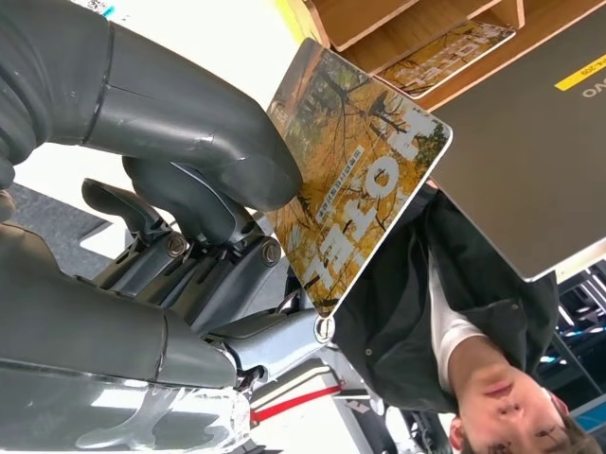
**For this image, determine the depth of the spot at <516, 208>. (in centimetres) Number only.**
34

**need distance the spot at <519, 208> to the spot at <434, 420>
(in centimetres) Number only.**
180

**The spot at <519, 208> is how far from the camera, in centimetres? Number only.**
34

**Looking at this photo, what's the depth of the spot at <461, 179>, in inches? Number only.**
15

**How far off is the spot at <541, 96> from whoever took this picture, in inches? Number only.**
15

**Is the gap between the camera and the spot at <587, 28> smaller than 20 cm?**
no

